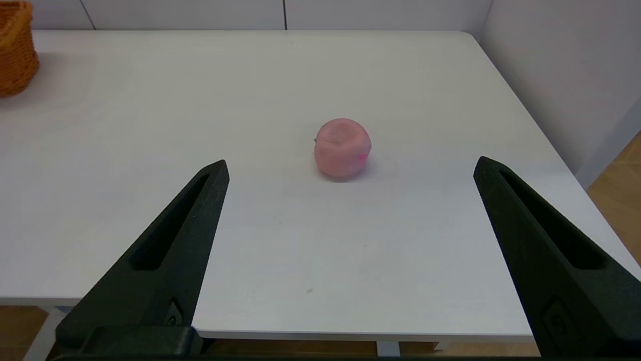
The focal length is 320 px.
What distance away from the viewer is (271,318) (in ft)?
0.782

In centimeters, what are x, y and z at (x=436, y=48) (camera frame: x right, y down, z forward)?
(21.0, -24.5, 58.7)

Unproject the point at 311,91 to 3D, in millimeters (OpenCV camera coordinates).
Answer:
(-15, -135, 478)

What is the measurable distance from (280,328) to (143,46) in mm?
610

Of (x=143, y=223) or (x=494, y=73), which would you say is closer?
(x=143, y=223)

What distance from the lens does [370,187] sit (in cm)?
33.5

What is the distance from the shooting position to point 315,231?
0.966 ft

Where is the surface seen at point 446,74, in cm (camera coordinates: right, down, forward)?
(19.9, -17.2, 51.2)

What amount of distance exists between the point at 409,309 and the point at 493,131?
10.68 inches

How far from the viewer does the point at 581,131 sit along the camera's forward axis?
36.6cm

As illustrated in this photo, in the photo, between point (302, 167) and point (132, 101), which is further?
point (132, 101)

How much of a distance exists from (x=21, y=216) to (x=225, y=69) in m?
0.339

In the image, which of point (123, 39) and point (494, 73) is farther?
point (123, 39)

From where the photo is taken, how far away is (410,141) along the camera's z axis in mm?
388

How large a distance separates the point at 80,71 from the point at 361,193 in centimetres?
53.0

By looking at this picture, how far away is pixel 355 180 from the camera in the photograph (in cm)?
34.1

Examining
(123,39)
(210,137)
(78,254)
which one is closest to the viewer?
(78,254)

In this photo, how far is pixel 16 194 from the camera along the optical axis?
33.3 cm

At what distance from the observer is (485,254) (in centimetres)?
27.4

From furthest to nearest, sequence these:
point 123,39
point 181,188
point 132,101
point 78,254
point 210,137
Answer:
point 123,39 → point 132,101 → point 210,137 → point 181,188 → point 78,254

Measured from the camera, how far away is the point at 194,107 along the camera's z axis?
450mm

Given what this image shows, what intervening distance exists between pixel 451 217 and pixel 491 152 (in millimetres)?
121

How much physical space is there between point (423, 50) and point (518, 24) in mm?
147
